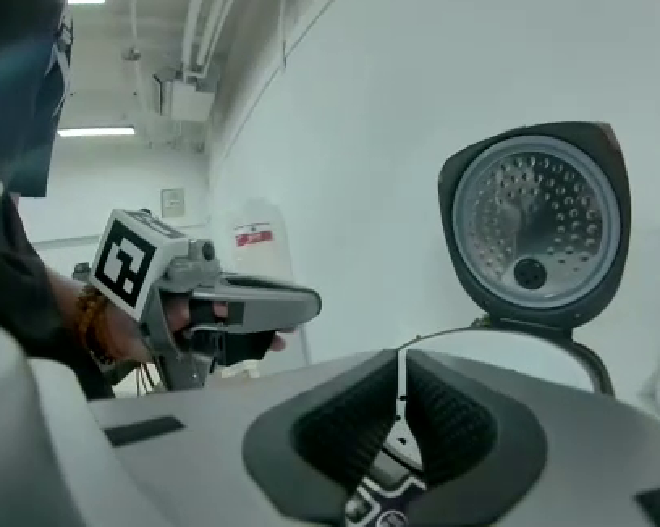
Prompt: Estimate how far from the lens the lid located at (534, 222) is.
Response: ~23.5 centimeters

Prompt: depth of the point at (387, 183)
Response: ~65.3 centimeters

Prompt: Which of these two is further from the camera: the point at (287, 233), the point at (214, 186)?
Response: the point at (214, 186)

Prompt: Estimate the camera's range to the point at (466, 92).
Response: ~39.2 centimeters

